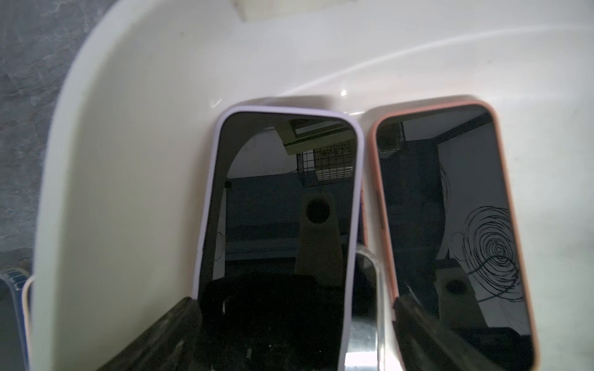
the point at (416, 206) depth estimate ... 5 inches
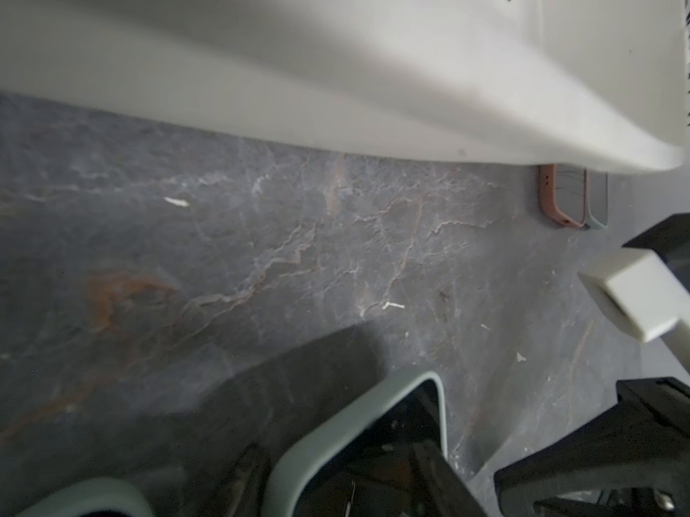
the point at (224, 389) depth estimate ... 4 inches
